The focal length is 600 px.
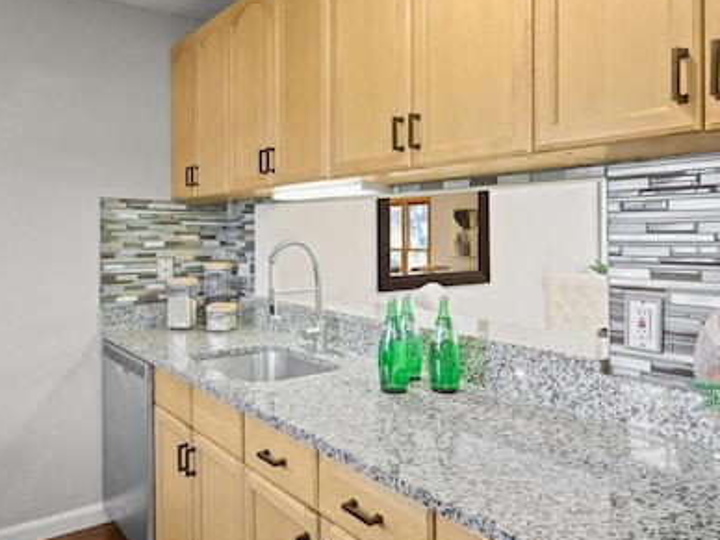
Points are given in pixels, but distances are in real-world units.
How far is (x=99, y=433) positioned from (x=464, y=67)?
7.58ft

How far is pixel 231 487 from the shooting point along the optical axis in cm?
175

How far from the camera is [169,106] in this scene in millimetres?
2885

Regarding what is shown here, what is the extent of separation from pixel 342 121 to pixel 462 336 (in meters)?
0.74

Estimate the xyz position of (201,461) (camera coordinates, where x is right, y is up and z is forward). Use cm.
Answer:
(-52, -62, 191)

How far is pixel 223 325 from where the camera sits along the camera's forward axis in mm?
2699

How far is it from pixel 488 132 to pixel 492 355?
657mm

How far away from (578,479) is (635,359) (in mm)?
434

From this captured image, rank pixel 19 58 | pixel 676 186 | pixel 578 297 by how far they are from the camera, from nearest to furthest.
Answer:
pixel 676 186, pixel 578 297, pixel 19 58

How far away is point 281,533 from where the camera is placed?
1.52 m

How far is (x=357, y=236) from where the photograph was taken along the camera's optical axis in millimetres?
2562

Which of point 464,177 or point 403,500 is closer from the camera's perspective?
point 403,500

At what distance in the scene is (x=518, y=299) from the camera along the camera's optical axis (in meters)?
1.84

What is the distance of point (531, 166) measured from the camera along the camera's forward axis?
1.52 metres

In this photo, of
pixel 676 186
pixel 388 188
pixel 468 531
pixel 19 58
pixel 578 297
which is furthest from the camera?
pixel 19 58

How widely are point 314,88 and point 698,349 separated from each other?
4.17 ft

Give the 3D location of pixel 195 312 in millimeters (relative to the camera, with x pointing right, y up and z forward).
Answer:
(-812, -209, 2885)

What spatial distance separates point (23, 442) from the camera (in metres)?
2.49

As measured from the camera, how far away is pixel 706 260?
1.34m

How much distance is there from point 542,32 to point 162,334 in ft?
6.70

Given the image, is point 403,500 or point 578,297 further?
point 578,297

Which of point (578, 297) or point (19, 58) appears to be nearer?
point (578, 297)

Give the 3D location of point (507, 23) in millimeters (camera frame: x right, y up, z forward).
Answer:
(317, 540, 1342)
